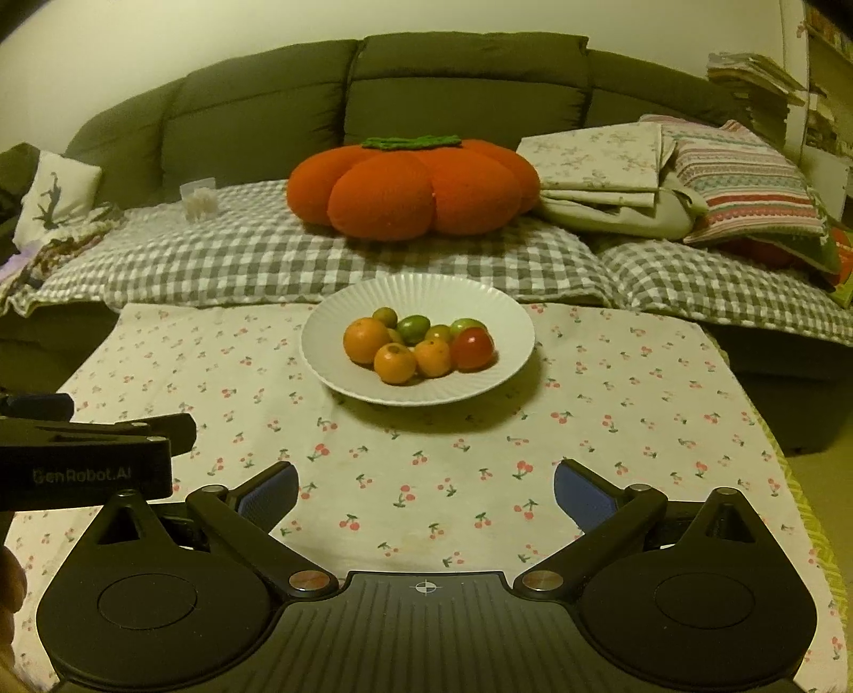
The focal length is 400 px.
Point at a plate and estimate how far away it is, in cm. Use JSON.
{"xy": [445, 299], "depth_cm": 41.7}
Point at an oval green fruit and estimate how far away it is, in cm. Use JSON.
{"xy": [463, 323], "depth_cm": 35.1}
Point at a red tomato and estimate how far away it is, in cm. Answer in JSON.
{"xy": [472, 349], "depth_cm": 32.1}
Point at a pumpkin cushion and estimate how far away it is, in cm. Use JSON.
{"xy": [377, 188], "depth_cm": 41.2}
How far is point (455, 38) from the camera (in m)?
0.724
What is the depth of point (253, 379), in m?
0.352
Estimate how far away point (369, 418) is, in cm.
31.4
